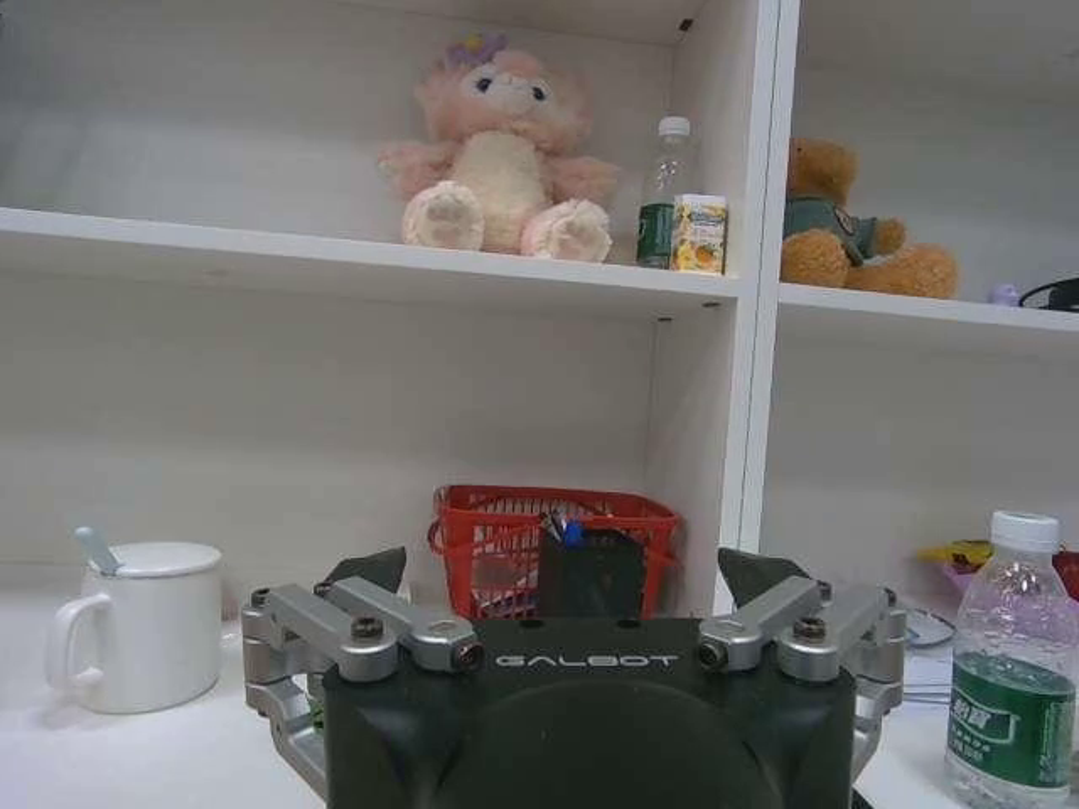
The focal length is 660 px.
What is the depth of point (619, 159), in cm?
80.6
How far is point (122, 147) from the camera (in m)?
0.738
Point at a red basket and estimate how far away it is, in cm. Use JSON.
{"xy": [484, 531], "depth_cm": 63.1}
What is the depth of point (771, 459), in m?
0.845
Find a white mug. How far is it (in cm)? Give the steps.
Pixel: (147, 619)
Edge pixels: (133, 545), (133, 712)
Apparent size = 712 - 545 = 167 px
Physical size: about 11.4 cm
Distance = focal length * physical size / apparent size = 660 * 11.4 / 167 = 45.1 cm
